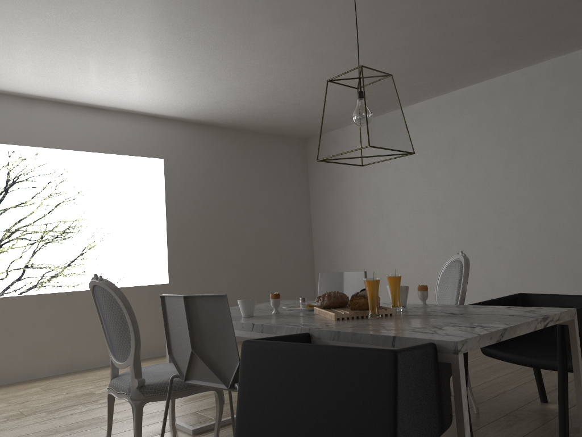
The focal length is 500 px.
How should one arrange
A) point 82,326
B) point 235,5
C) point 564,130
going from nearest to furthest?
point 235,5 → point 564,130 → point 82,326

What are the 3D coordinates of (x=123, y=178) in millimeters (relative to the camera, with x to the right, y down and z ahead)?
(-1746, -412, 5257)

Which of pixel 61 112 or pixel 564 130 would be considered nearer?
pixel 564 130

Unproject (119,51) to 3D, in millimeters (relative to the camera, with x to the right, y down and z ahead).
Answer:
(-1205, -1173, 3545)

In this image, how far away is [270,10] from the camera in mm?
3099

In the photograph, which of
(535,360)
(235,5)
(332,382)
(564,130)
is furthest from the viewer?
(564,130)

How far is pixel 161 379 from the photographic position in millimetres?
2086

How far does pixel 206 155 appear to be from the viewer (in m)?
5.47

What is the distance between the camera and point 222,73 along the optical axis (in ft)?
13.3

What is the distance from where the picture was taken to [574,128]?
4065 millimetres

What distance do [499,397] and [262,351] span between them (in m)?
1.88

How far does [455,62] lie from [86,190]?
363cm

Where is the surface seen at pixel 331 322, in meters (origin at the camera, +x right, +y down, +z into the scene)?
(0.16, 0.42, 2.02)

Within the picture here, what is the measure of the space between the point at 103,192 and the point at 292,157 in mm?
2304

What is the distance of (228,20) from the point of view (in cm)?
320

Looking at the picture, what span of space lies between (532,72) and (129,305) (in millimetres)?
3897

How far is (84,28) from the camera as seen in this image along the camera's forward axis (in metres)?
3.18

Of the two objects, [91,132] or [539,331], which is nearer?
[539,331]

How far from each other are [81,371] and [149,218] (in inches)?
67.8

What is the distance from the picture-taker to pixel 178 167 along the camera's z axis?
5.23m

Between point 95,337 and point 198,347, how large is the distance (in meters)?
3.13

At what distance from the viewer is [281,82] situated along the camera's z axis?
4364 mm

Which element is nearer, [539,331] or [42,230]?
[539,331]
